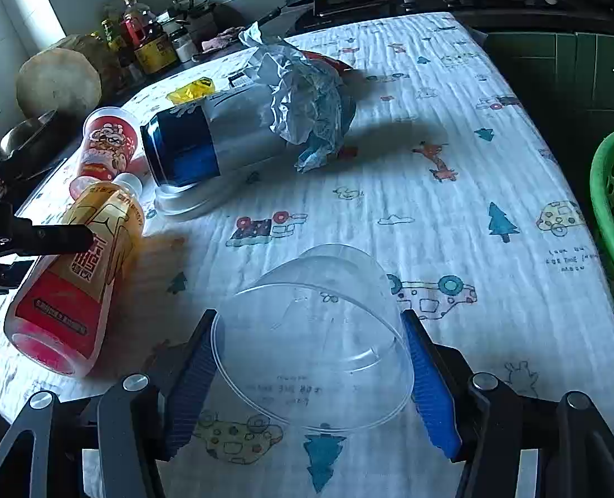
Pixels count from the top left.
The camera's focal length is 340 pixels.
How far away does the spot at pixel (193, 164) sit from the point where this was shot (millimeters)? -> It's 240 millimeters away.
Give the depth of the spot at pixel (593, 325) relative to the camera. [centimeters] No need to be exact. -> Maybe 12 centimeters.
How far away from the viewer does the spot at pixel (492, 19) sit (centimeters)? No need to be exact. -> I'd say 52 centimeters.
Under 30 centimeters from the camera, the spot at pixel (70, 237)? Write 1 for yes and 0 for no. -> 1
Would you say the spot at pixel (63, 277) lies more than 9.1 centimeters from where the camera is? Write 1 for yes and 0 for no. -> 1
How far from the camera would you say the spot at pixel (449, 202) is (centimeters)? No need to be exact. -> 20 centimeters, roughly.
